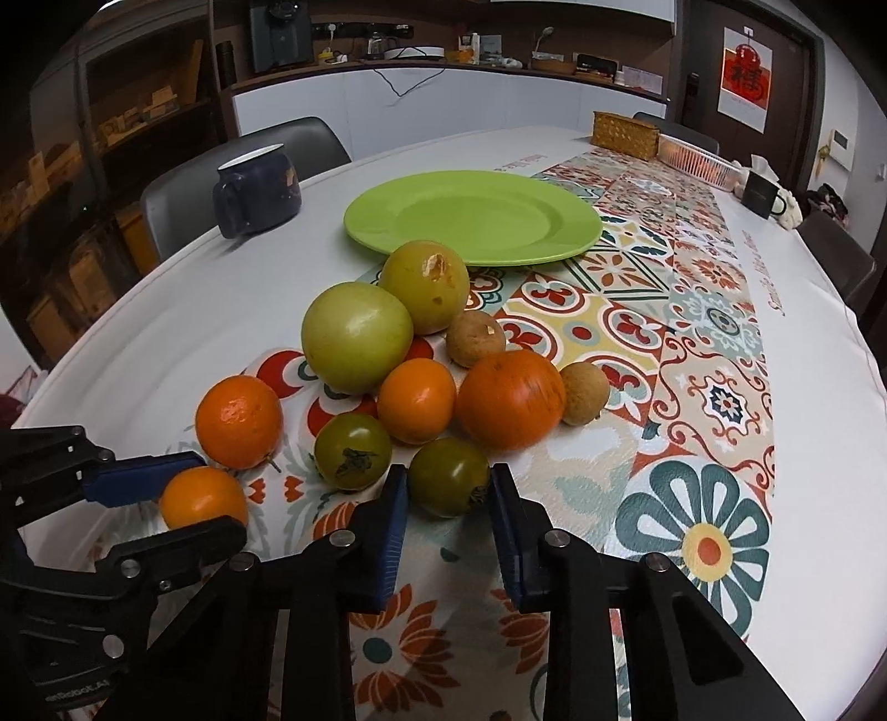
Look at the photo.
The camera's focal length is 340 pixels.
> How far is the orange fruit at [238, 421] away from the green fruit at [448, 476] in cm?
8.2 centimeters
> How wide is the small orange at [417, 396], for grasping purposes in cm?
2.9 centimeters
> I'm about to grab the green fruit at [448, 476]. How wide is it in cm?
2.7 centimeters
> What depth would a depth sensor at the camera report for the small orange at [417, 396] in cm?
12.7 centimeters
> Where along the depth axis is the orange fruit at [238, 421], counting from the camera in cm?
11.3 centimeters
